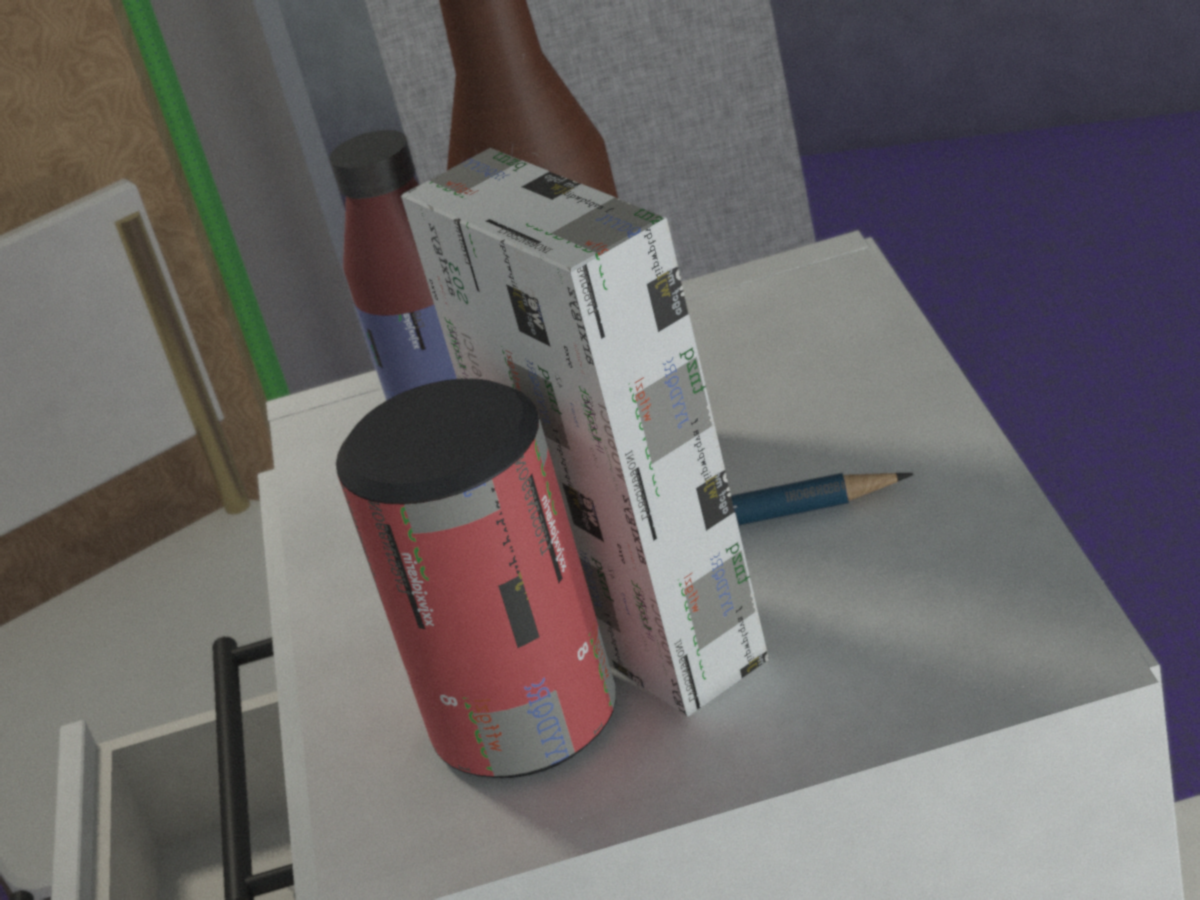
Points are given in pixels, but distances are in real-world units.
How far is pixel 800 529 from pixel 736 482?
0.04m

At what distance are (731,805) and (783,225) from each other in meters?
1.79

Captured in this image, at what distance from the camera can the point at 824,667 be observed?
2.405 ft

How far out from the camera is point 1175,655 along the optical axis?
2.50 metres

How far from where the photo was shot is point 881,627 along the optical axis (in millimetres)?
744

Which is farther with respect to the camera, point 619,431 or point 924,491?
point 924,491

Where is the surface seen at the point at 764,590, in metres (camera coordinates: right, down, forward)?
(0.059, 0.050, 0.776)

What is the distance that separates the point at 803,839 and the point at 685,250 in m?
1.77

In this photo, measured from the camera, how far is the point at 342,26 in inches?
149.04

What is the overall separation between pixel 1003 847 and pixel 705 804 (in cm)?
10.4

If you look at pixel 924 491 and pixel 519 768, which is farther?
pixel 924 491

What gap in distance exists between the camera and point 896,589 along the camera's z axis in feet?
2.49

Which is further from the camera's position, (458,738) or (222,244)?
(222,244)

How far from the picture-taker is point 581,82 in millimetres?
2302

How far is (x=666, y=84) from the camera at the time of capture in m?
2.32

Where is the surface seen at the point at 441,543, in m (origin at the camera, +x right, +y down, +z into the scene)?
(-0.049, 0.029, 0.664)

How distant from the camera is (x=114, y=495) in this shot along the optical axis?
2.47 m

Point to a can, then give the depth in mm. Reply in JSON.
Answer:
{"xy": [479, 575], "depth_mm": 671}
